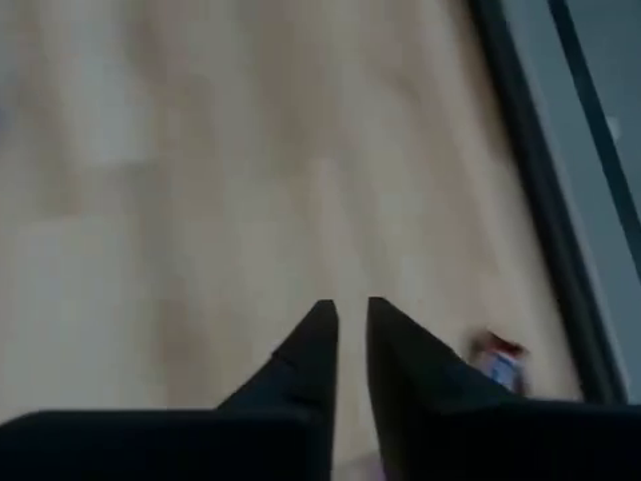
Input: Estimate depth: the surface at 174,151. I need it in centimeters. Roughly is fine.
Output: Estimated at 27 cm.
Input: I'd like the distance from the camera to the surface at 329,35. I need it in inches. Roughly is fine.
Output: Its depth is about 12 in.
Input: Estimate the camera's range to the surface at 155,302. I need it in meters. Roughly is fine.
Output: It's roughly 0.26 m from the lens.
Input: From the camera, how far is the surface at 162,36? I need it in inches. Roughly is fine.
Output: I'd estimate 11 in.
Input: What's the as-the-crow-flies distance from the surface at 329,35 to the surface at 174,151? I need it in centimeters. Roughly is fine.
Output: Somewhere around 14 cm.
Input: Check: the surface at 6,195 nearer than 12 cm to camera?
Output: No
